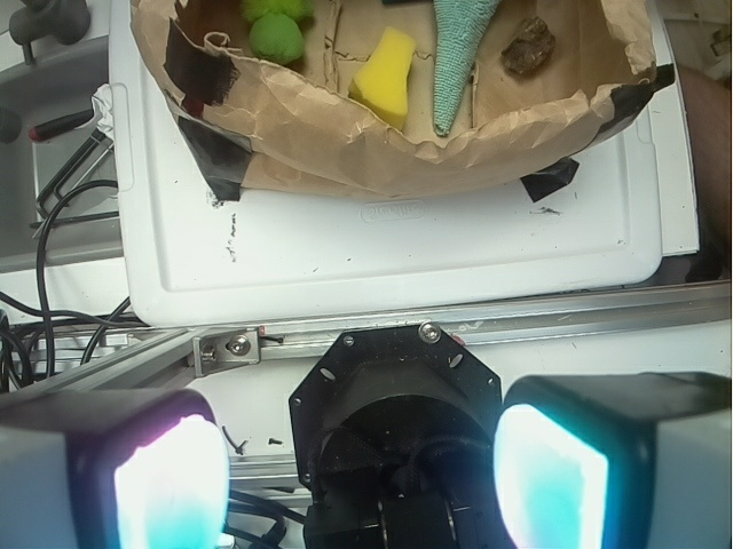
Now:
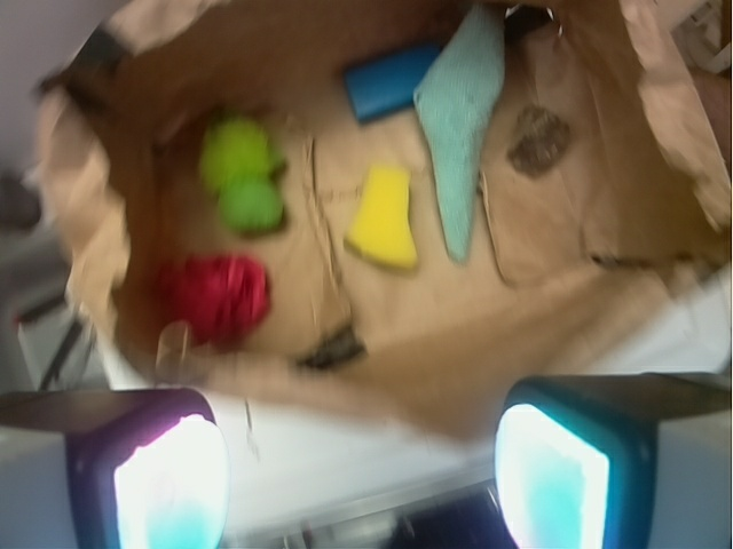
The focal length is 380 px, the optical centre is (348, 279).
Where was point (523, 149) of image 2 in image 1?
[514, 48]
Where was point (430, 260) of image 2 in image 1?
[417, 128]
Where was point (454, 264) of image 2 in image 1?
[436, 137]
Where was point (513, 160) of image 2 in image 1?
[505, 62]
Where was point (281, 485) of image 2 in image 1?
[248, 292]
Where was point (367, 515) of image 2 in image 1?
[316, 329]
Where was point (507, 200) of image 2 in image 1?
[493, 92]
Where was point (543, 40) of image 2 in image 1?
out of view
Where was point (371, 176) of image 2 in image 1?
[383, 38]
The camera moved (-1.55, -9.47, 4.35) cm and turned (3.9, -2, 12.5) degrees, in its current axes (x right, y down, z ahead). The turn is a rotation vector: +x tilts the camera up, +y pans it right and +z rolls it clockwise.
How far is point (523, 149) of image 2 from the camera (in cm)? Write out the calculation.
Same point in image 1: (514, 48)
Lens distortion: too large to triangulate
Estimated depth ≈ 23.3 cm
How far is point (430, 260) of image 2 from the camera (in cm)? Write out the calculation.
Same point in image 1: (417, 128)
Lens distortion: small
Corrected for the turn = (417, 128) rotated by (-3.9, 2, -12.5) degrees = (398, 144)
Disparity in y = 144 - 260 = -116 px
Pixels from centre = 144 - 279 = -135 px
Depth = (focal length · move down - pixels from centre · move ahead) / disparity = (380 · (-9.47) - (-135) · 4.35) / (-116) = (-3598.6 - (-587.25)) / (-116) = -3011.35 / (-116) = 26.0 cm
